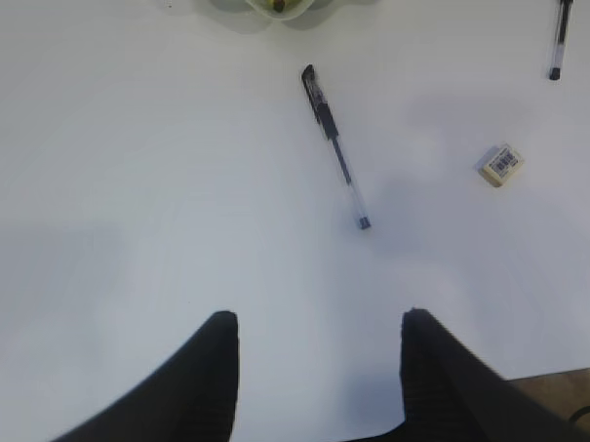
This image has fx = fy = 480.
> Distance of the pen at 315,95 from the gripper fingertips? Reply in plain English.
The pen at 315,95 is 0.326 m away.
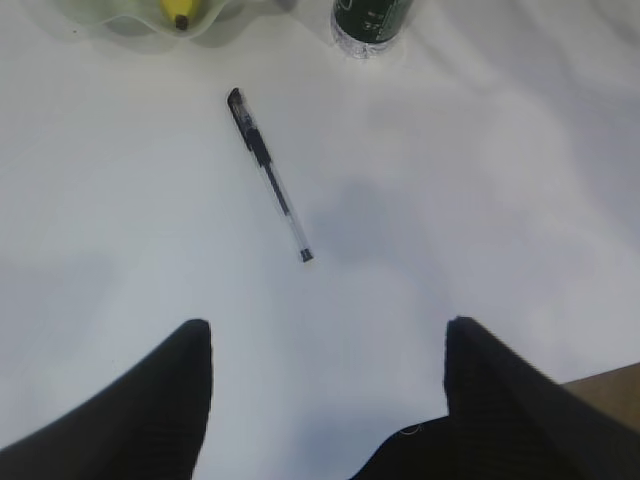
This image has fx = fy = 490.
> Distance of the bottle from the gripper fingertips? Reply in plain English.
The bottle is 0.321 m away.
